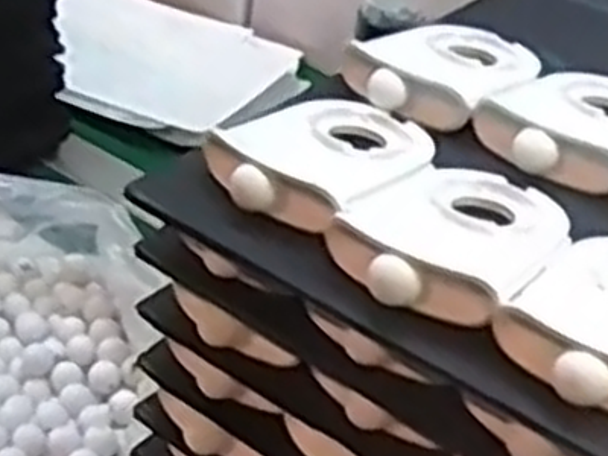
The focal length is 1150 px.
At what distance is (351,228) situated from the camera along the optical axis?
13.97 inches

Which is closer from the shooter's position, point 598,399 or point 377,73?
point 598,399

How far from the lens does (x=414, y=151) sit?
0.415 metres

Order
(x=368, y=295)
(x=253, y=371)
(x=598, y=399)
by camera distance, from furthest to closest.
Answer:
(x=253, y=371), (x=368, y=295), (x=598, y=399)

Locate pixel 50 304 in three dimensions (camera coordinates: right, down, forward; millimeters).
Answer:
(-138, 42, 618)

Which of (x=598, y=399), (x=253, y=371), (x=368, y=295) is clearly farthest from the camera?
(x=253, y=371)

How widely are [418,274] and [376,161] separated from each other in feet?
0.244

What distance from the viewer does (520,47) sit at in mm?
493

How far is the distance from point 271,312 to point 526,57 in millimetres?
171

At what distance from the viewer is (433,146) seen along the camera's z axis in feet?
1.372

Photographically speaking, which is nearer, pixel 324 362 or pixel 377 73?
pixel 324 362

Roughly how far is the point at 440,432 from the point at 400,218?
0.224 ft

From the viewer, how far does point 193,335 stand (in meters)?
0.404

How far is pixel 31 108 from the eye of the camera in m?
0.779

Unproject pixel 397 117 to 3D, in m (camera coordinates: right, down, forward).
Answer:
(0.034, -0.040, 0.435)

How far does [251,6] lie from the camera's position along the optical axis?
952mm

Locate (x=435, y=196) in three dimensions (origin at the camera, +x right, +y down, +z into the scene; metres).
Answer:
(0.042, -0.010, 0.386)

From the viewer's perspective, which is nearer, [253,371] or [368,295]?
[368,295]

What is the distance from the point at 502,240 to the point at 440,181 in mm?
40

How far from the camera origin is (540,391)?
329 millimetres

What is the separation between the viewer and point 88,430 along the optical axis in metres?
0.527

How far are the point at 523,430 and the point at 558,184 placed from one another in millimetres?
109

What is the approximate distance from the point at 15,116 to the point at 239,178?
44.2cm
